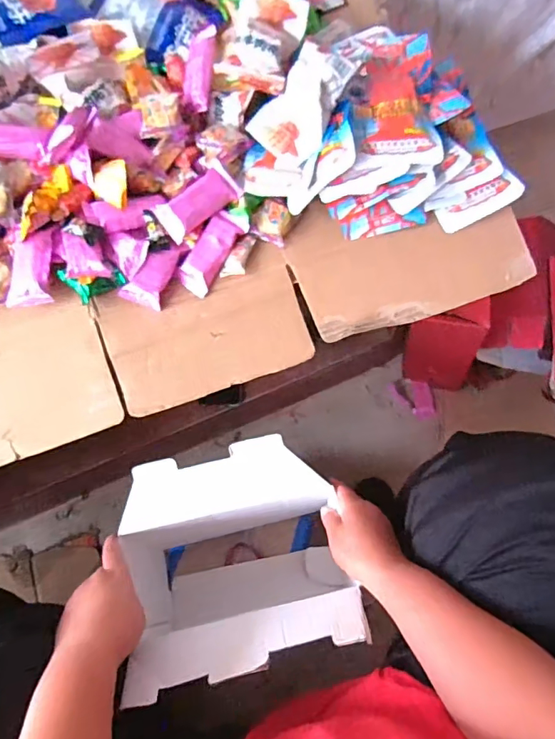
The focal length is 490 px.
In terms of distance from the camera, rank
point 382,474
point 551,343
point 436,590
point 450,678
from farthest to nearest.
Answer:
point 382,474
point 551,343
point 436,590
point 450,678

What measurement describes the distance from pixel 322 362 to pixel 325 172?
1.339 feet

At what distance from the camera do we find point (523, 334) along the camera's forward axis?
34.94 inches

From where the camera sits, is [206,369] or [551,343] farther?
[551,343]

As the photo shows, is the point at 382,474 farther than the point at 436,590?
Yes

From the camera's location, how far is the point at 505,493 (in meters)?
0.433

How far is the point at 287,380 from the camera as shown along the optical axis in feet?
2.911

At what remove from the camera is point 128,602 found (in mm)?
474

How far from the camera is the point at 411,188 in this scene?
0.568 meters

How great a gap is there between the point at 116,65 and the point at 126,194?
180mm

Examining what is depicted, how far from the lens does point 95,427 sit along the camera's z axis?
52.8 cm

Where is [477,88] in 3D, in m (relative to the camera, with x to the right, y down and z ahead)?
(0.446, -0.621, 1.131)

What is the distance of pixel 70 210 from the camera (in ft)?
1.803

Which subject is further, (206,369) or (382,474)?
(382,474)

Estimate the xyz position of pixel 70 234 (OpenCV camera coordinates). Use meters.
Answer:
(-0.217, -0.141, 0.532)

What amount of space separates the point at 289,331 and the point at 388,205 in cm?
19.1

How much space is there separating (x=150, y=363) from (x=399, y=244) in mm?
320

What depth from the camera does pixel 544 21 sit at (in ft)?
3.456

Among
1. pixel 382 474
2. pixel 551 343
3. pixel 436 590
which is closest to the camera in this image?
pixel 436 590

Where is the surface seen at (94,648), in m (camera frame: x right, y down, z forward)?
(-0.163, 0.250, 0.416)

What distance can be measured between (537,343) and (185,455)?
2.319ft

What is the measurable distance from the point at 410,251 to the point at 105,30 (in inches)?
16.98

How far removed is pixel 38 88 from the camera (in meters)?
0.582
